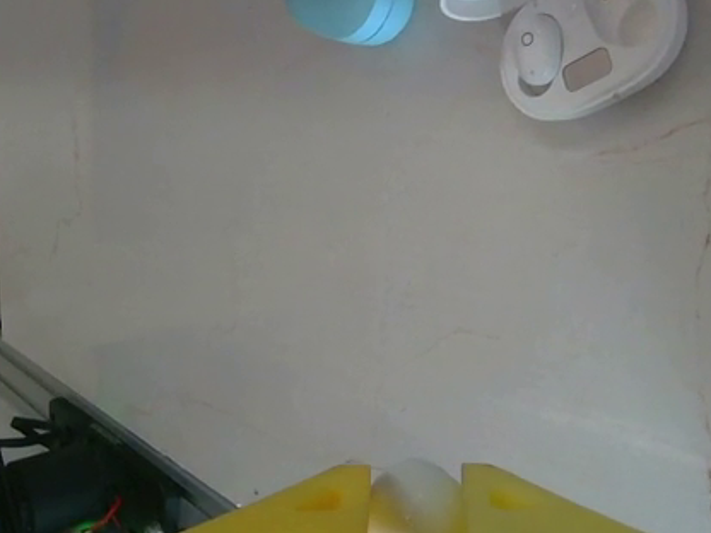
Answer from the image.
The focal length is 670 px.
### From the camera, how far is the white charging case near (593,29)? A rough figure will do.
about 19 centimeters

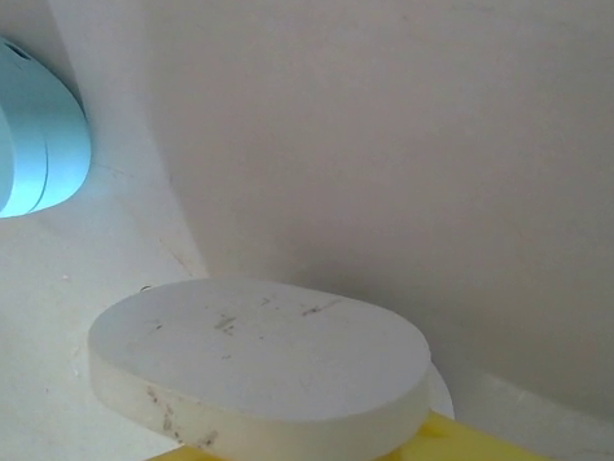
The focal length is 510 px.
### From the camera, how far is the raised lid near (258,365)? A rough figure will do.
about 7 centimeters

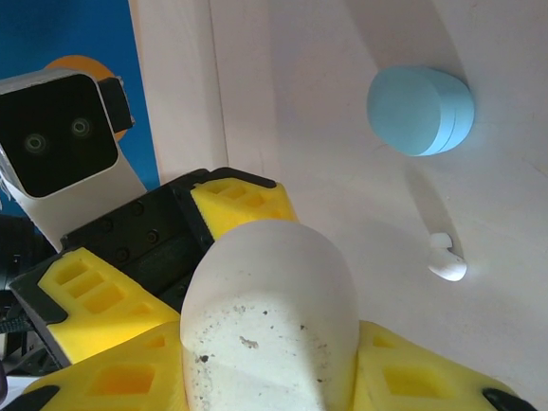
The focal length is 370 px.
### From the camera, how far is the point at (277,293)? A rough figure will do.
about 7 centimeters

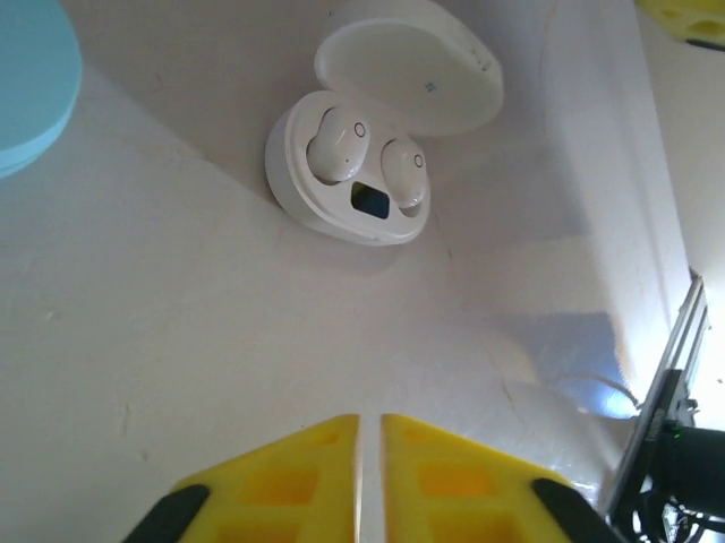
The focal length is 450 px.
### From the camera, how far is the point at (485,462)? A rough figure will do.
about 7 centimeters

